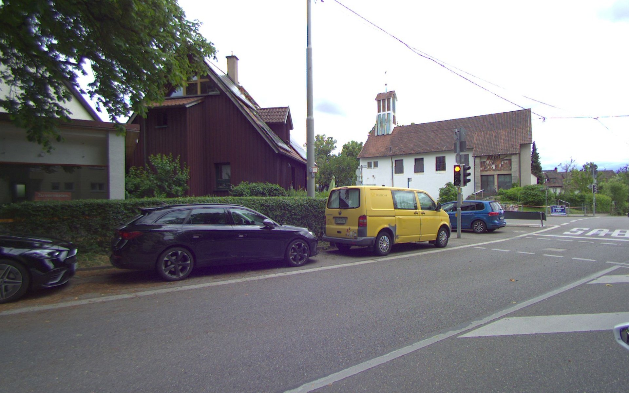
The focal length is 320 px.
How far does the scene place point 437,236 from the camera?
10.9m

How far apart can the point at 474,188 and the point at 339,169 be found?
102ft

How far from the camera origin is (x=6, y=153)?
35.5ft

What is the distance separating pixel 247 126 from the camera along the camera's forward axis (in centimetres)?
1619

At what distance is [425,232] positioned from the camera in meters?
10.4

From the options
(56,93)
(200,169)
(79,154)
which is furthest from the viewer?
(200,169)

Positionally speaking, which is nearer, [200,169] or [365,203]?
[365,203]

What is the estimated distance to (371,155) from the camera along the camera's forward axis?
182ft

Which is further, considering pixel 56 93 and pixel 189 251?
pixel 56 93

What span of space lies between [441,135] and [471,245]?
146 feet

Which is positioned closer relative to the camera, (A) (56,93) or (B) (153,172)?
(A) (56,93)

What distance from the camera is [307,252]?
776cm

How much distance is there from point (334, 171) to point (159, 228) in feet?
50.4

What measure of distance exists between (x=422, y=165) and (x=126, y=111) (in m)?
47.5

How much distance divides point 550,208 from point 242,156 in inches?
1198

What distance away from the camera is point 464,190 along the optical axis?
47.7 meters

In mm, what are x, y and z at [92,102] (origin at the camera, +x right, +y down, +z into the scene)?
(-5623, -2336, 8087)

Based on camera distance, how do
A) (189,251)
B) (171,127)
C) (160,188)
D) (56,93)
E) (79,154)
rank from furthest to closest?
(171,127) > (160,188) > (79,154) > (56,93) > (189,251)

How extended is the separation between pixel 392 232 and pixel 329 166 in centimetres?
1188

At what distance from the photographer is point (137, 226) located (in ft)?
19.6

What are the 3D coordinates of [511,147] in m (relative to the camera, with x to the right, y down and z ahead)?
(25.86, -6.60, 42.90)

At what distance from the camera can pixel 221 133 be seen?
54.0ft

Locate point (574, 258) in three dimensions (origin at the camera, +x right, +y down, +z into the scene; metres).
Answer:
(6.59, 1.46, 8.24)
